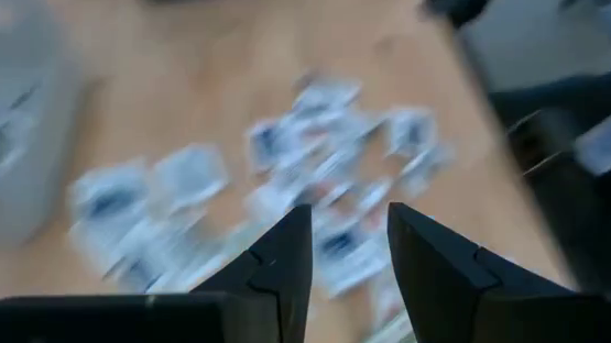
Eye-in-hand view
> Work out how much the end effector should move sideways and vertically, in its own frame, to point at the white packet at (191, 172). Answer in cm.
left by 11.5 centimeters, down by 6.2 centimeters
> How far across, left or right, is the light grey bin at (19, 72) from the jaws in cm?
left by 29.2 centimeters
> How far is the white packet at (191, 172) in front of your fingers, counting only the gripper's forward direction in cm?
17.9 centimeters
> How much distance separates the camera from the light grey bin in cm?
33.5 centimeters
